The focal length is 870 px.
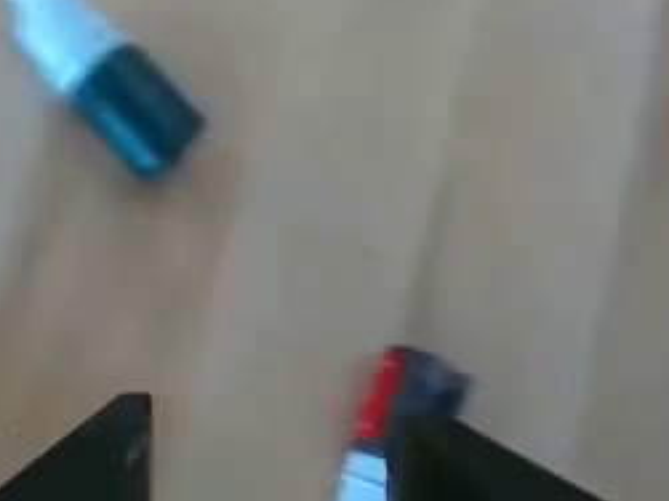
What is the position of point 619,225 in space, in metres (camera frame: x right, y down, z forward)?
(0.067, -0.006, 0.220)

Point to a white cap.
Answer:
[374,462]

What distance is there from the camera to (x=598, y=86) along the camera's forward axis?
224mm

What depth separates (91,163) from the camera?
178 mm

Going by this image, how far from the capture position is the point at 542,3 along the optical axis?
222mm

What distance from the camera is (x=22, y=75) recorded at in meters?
0.175

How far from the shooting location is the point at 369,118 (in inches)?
7.93

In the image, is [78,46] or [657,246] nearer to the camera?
[78,46]

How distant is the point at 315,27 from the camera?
200 mm

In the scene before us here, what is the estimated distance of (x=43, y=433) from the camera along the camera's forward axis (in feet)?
0.544

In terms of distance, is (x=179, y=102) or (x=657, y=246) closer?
(x=179, y=102)

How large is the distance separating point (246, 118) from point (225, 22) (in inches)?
0.88

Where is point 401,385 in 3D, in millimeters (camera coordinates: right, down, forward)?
(13, 29, 187)

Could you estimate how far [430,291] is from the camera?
200 mm

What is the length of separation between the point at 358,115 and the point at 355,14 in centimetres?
2.4

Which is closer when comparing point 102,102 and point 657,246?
point 102,102

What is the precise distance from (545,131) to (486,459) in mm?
141

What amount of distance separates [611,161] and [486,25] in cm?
4.5
